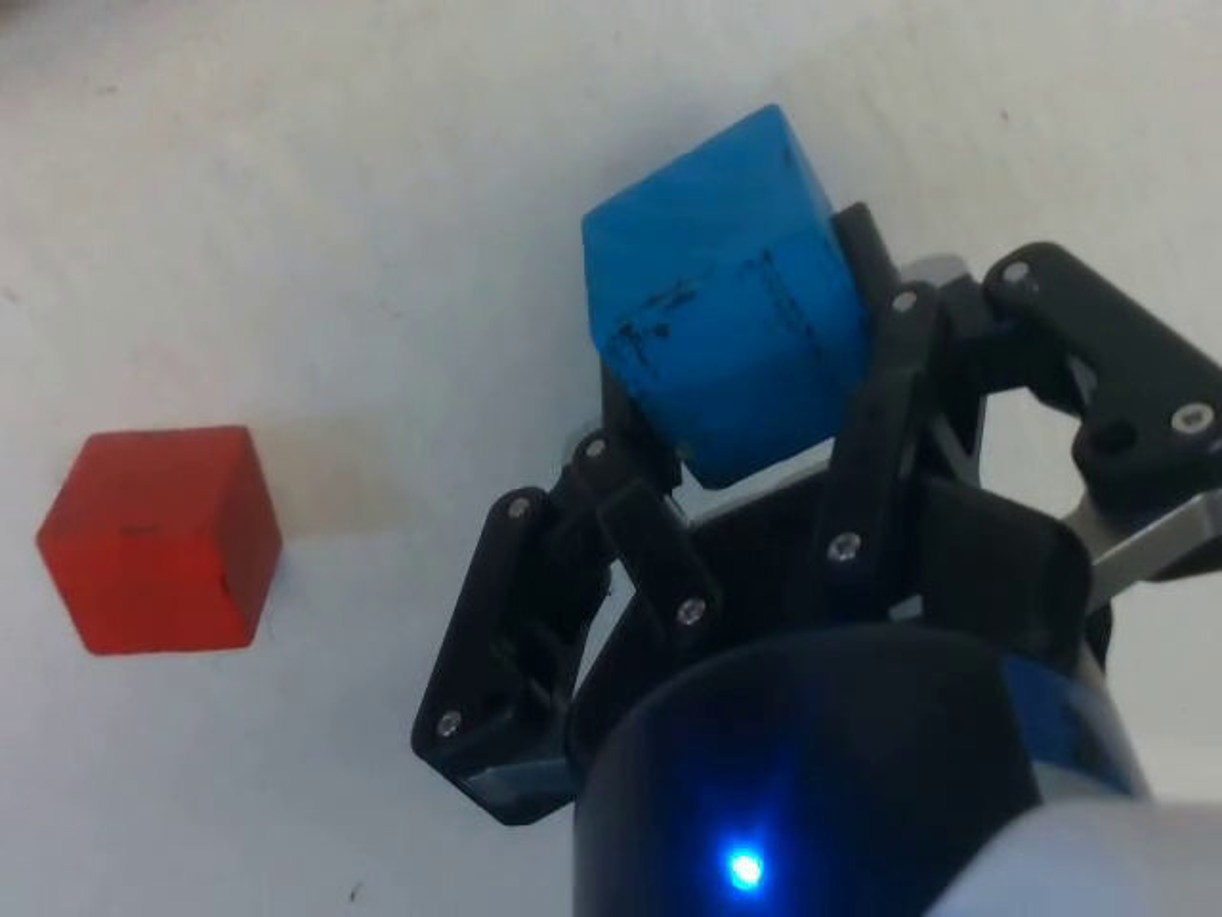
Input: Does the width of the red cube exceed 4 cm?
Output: yep
